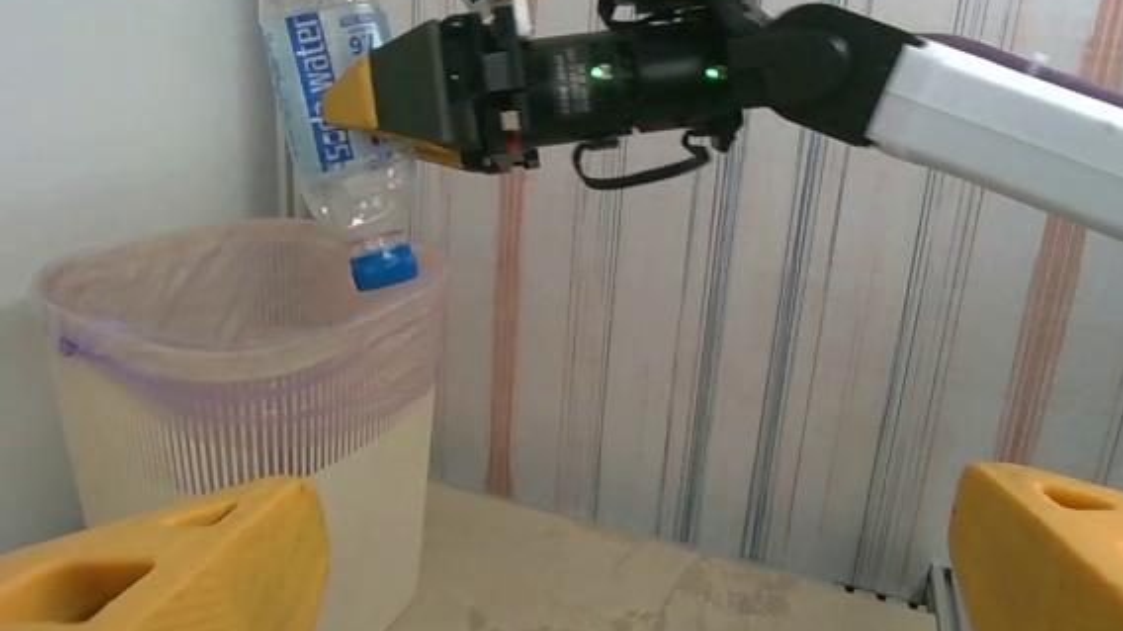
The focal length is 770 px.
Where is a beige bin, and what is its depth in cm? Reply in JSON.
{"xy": [222, 355], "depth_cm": 44.5}
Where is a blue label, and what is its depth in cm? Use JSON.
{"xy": [313, 62], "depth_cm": 38.3}
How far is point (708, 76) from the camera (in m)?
0.391
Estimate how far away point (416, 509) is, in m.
0.641
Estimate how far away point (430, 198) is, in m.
0.845
